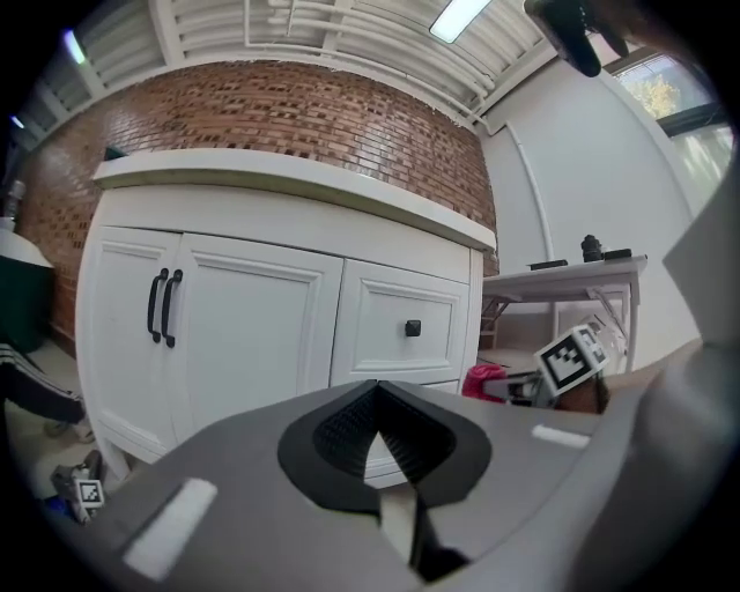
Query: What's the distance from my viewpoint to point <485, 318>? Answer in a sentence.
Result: The photo places point <485, 318> at a depth of 35.0 in.
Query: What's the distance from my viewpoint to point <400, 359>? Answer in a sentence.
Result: The photo places point <400, 359> at a depth of 12.6 in.
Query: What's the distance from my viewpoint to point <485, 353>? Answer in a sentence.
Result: The photo places point <485, 353> at a depth of 29.4 in.
